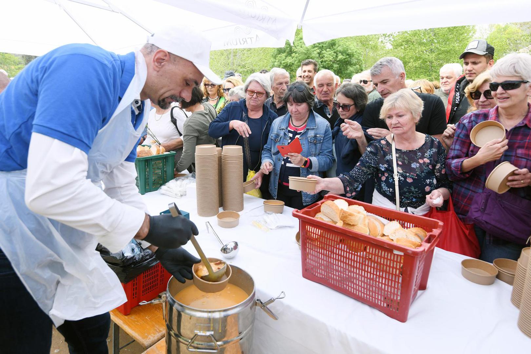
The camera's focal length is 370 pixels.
1. Determine whether the red handbag is positioned farther from the camera than the metal ladle at [194, 242].
Yes.
2. Determine whether the black rubber glove at [170, 231] is positioned farther from the camera than the black plastic bag at [128, 260].
No.
3. Determine whether the surface at [132, 269] is positioned farther from the camera than the surface at [84, 285].
Yes.
4. Determine whether the red plastic crate at [367, 259] is positioned farther from the camera than the surface at [494, 2].
No.
5. Determine whether the white baseball cap at [187, 48] is positioned farther from the camera than the surface at [43, 114].
Yes.
6. Between the white baseball cap at [187, 48] and the black plastic bag at [128, 260], how far is it? Measure in feet.
Approx. 2.8 ft.
